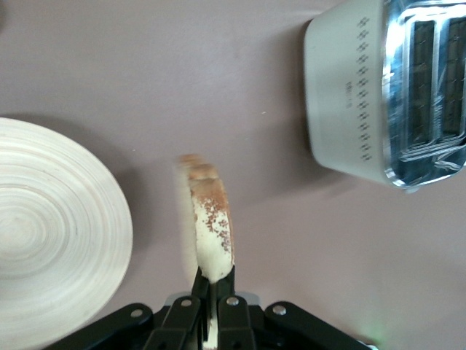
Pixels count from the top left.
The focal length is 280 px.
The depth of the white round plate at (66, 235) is 383 millimeters.
